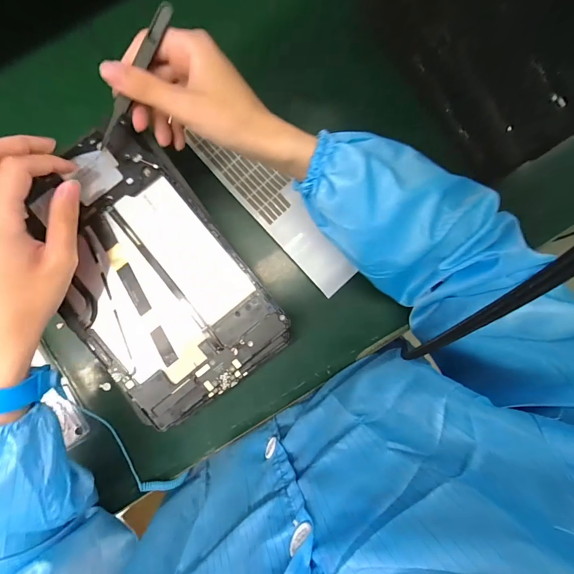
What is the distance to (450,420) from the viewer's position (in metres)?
0.227

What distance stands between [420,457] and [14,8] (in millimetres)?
733

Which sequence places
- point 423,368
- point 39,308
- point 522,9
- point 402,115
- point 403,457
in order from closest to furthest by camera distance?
1. point 403,457
2. point 39,308
3. point 423,368
4. point 522,9
5. point 402,115

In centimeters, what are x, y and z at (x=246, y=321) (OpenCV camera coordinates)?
(-3.6, 3.1, 29.6)

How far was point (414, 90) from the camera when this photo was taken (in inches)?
16.18

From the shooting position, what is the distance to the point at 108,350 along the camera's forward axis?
0.959 feet

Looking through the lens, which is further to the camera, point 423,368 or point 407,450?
point 423,368

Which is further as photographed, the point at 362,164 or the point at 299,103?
the point at 299,103

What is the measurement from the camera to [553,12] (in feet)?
0.994

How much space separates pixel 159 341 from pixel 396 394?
8.18 inches

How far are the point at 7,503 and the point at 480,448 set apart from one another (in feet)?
1.077

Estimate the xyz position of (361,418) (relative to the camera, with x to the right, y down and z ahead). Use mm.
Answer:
(60, 106, 268)

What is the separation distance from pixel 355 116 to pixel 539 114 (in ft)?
0.697

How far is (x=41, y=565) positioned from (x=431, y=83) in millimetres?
605

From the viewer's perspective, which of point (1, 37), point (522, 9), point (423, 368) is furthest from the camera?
point (1, 37)

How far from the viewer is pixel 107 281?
0.292 m

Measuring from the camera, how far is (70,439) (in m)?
0.368

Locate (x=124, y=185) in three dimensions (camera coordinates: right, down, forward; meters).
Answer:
(-0.144, -0.090, 0.295)

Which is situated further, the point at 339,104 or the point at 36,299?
the point at 339,104

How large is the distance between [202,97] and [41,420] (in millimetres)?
282

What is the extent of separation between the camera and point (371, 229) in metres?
0.291

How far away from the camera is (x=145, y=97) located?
24.3cm

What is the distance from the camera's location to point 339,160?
274 mm
